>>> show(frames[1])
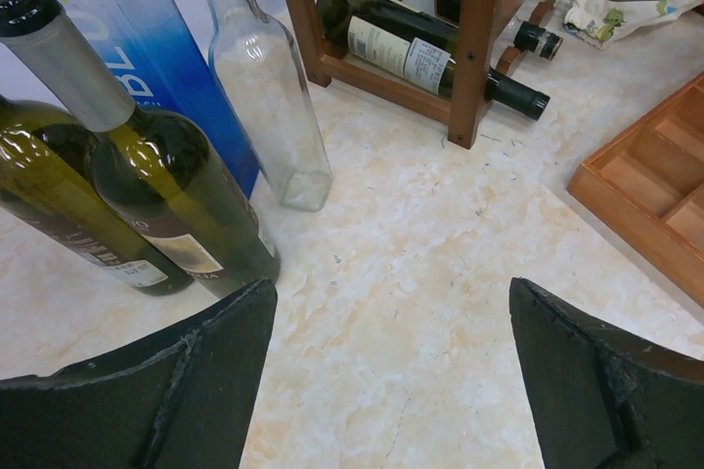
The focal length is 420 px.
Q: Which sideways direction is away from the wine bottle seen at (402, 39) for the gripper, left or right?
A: left
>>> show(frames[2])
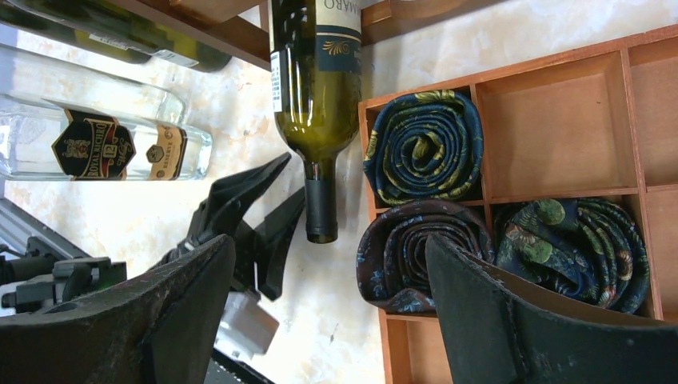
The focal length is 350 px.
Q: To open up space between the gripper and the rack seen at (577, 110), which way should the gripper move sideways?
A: left
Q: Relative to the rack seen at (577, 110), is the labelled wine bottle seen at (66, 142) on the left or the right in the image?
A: left
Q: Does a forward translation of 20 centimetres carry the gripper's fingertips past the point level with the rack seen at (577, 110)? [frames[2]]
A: yep
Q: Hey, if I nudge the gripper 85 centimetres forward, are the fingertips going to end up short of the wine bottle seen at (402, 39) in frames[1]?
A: nope
